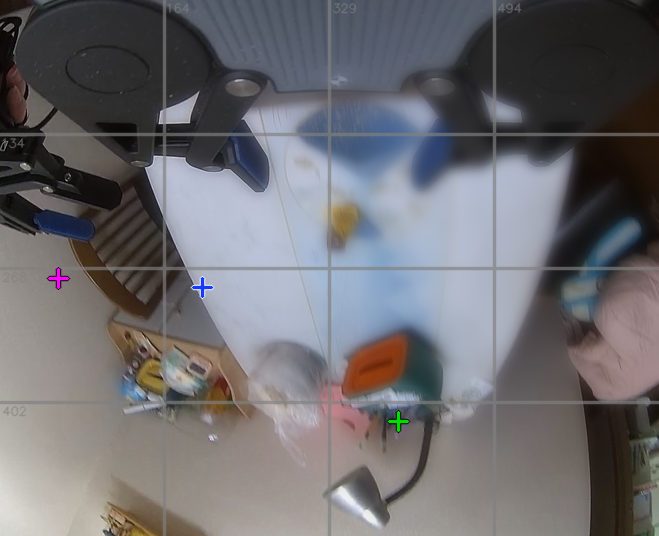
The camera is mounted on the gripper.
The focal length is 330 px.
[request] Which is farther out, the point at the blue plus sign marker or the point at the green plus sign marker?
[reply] the point at the blue plus sign marker
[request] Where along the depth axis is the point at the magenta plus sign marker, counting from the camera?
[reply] 90 cm
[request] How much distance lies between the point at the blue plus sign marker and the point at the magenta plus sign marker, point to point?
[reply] 65 cm
